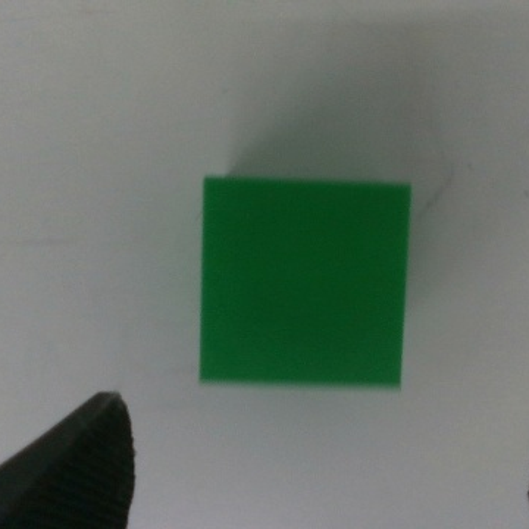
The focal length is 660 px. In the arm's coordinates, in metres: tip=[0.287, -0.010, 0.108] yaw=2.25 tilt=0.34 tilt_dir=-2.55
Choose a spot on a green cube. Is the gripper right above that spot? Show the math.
Green cube: at (303, 279)
Spot straight below the gripper: (317, 401)
Gap right in the picture ≈ -0.004 m
Gap up in the picture ≈ 0.029 m
Picture right, in the arm's axes = (cos(yaw), sin(yaw)) = (cos(2.25), sin(2.25)) = (-0.628, 0.778)
Picture up, in the arm's axes = (-sin(yaw), cos(yaw)) = (-0.778, -0.628)
Move = gap right · picture right + gap up · picture up = -0.004 · (-0.628, 0.778) + 0.029 · (-0.778, -0.628) = (-0.020, -0.021) m
New position = tip + move = (0.287, -0.010) + (-0.020, -0.021) = (0.267, -0.031) m
Length of the move = √((-0.020)² + (-0.021)²) = 0.029 m
Lined up (within 0.02 m)? 0.029 ≥ 0.02, so no
